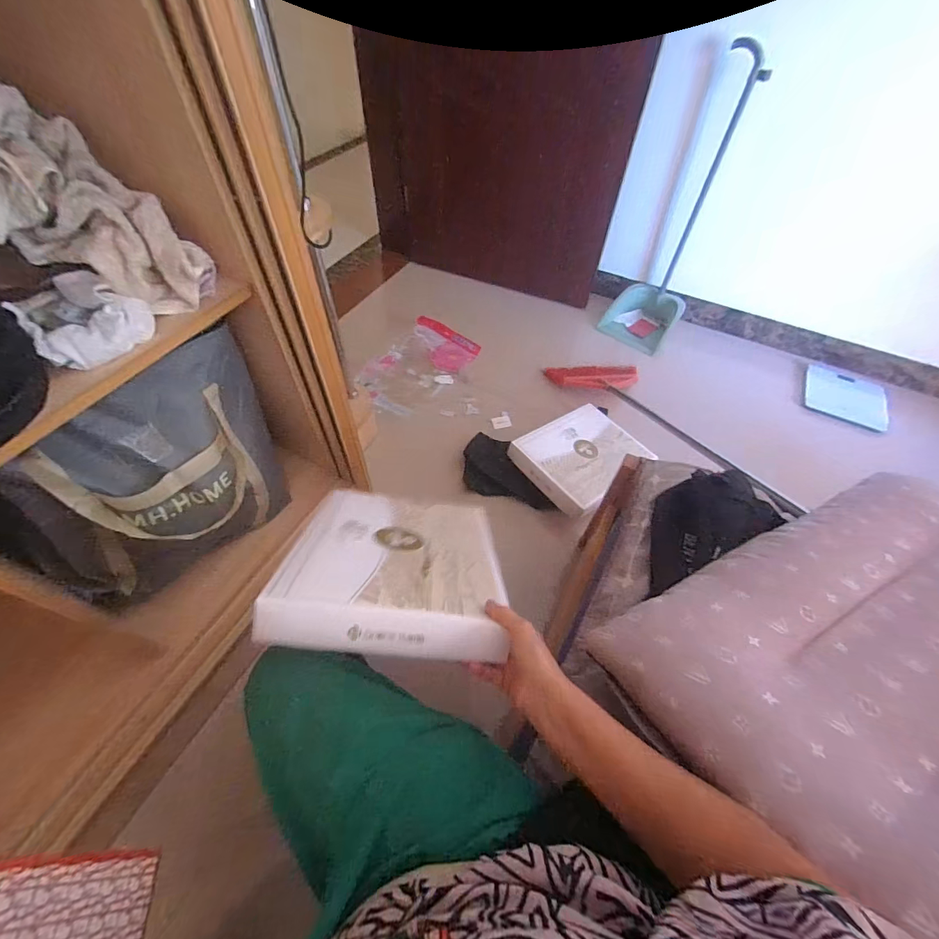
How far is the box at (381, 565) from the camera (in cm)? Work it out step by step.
Opposite edges: (253, 615), (507, 639)
Real size: about 37.3 cm
Size in the image = sqrt((507 - 253)^2 + (639 - 615)^2) = 255 px
Focal length: about 420 px
Distance = focal length * real size / size in the image = 420 * 37.3 / 255 = 61.4 cm
